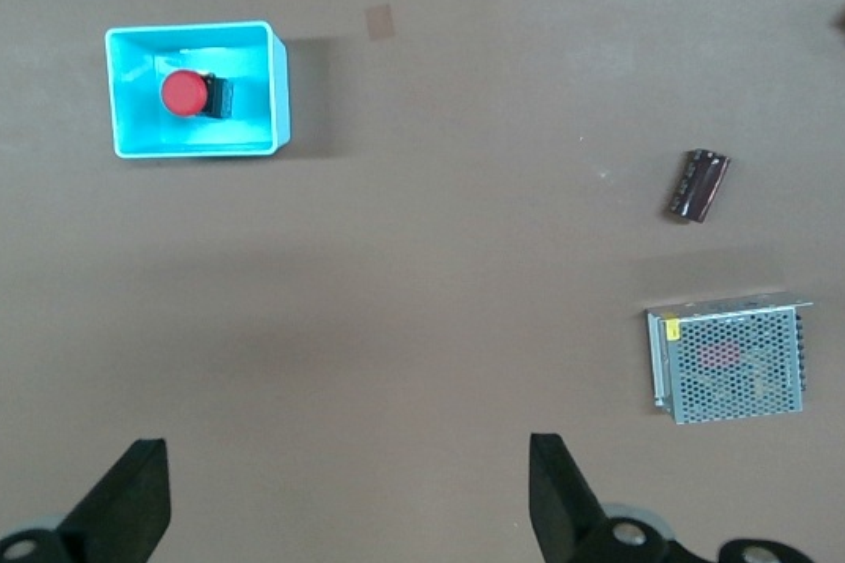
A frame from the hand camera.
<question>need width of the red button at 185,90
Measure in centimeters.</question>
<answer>Roughly 3.7 cm.</answer>
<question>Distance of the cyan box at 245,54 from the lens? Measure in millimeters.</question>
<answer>Roughly 569 mm.</answer>
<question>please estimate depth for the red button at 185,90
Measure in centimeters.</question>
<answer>Roughly 49.9 cm.</answer>
